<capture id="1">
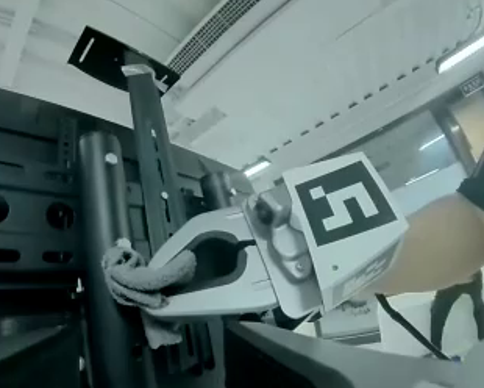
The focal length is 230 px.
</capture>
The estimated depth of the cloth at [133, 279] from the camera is 14cm.
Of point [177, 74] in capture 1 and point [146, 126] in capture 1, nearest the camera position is point [146, 126] in capture 1.
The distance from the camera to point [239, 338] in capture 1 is 8cm.
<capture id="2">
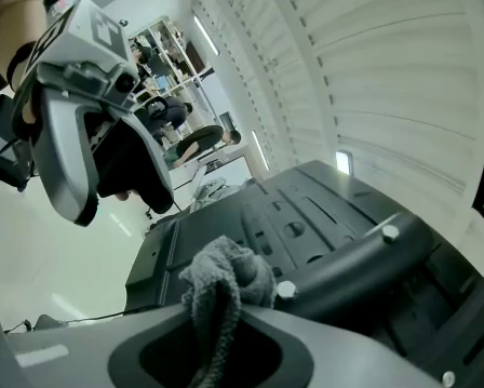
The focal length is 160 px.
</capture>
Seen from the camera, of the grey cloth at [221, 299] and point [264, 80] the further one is point [264, 80].
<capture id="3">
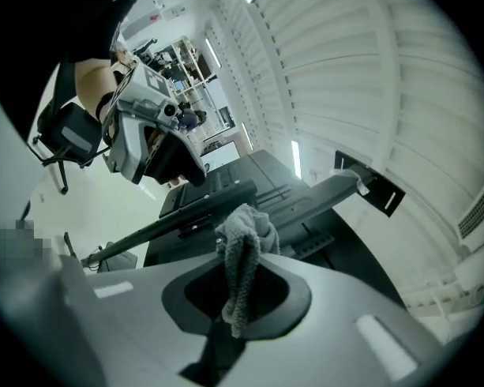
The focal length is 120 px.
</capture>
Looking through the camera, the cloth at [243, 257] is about 9cm away.
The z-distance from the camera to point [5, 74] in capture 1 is 93cm.
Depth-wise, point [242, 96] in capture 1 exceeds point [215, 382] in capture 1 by 156cm.
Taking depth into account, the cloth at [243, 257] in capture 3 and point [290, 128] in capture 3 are 266cm apart.
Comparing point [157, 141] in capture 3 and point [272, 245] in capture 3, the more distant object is point [157, 141] in capture 3.
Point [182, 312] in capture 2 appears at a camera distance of 7cm.
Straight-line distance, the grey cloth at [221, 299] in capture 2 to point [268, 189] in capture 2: 46cm.
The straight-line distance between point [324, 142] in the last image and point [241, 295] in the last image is 219cm.
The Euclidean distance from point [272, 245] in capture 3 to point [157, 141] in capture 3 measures 21cm.
